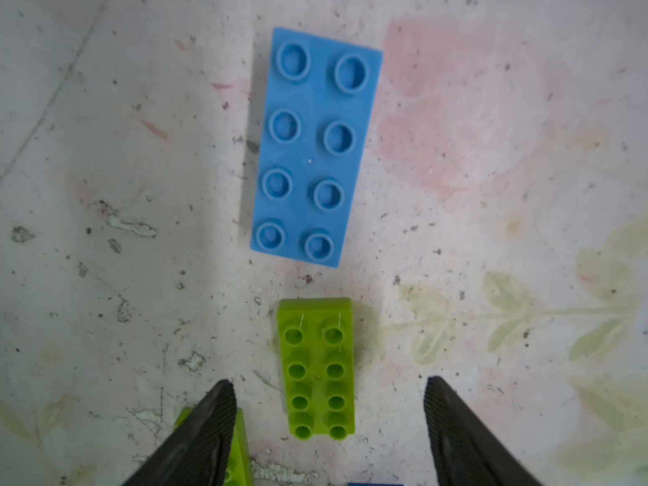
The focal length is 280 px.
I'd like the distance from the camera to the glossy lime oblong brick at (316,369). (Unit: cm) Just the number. 12.3
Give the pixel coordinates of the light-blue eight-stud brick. (314,144)
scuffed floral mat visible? yes
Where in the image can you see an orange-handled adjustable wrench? not visible
